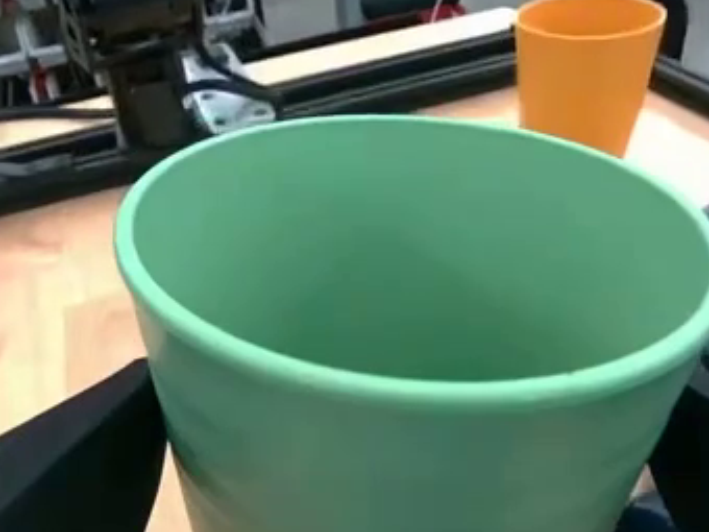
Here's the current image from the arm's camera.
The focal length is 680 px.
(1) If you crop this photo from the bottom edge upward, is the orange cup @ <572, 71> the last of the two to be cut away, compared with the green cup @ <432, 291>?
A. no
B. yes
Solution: B. yes
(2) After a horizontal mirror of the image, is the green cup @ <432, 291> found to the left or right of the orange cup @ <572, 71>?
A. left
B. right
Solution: B. right
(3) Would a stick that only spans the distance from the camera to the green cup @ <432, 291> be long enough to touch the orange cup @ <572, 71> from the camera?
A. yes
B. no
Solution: B. no
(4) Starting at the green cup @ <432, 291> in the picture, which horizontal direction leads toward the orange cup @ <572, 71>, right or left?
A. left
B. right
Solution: B. right
